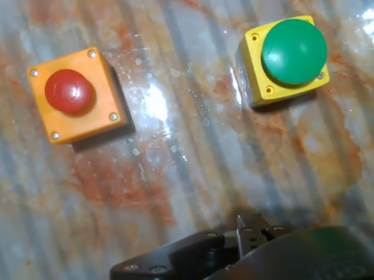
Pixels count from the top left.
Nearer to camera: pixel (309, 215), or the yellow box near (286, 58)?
yellow box near (286, 58)
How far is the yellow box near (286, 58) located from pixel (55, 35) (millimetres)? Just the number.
263
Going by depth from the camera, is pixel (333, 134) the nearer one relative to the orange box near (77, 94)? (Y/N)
N
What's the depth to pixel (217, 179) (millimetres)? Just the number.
407
